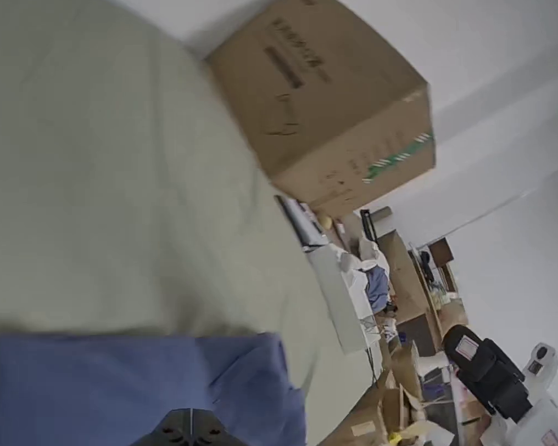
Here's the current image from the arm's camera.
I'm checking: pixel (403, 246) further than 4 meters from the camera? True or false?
False
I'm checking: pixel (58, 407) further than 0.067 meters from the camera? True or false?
True
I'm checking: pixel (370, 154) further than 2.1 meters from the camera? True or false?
False
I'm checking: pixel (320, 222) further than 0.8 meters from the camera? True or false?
True
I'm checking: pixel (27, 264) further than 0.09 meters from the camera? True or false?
True
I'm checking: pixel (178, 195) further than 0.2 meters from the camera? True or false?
True
